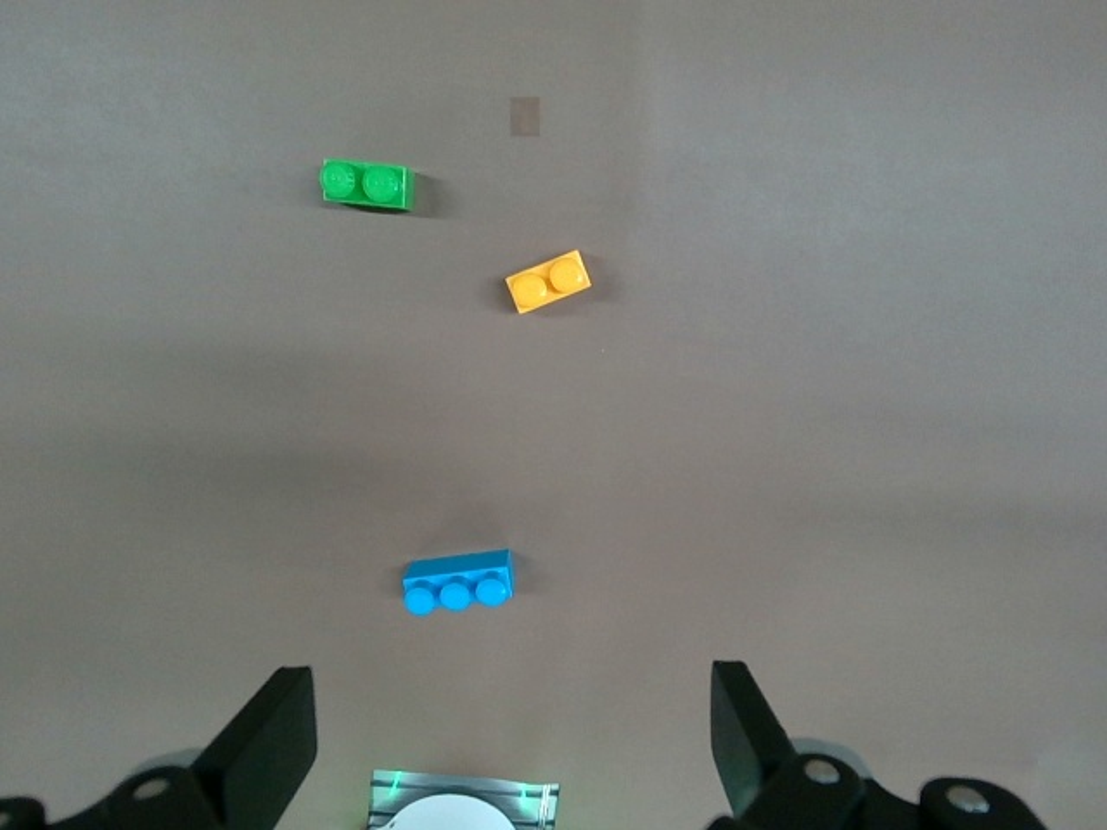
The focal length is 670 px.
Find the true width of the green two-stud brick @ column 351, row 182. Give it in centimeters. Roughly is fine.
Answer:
3 centimeters
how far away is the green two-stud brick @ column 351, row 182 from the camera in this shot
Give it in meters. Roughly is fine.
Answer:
0.50 meters
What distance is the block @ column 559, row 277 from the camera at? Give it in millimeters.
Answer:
525 millimeters
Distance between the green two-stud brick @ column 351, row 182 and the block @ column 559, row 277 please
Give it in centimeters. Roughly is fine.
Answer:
17 centimeters
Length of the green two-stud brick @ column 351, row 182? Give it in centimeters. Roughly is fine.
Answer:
7 centimeters
